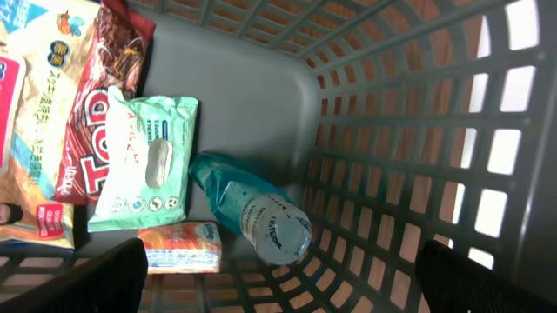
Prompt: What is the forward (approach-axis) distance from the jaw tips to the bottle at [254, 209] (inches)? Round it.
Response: 2 inches

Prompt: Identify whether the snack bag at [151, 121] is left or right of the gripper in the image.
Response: Left

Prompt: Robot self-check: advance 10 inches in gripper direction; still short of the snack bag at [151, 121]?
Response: No

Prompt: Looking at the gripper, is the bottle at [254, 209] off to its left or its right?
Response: Left

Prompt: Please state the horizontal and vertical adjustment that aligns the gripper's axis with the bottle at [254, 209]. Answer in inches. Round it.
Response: 1 inch left and 1 inch down

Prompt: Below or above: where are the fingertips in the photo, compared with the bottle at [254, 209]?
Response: Below

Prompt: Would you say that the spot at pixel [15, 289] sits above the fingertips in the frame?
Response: No

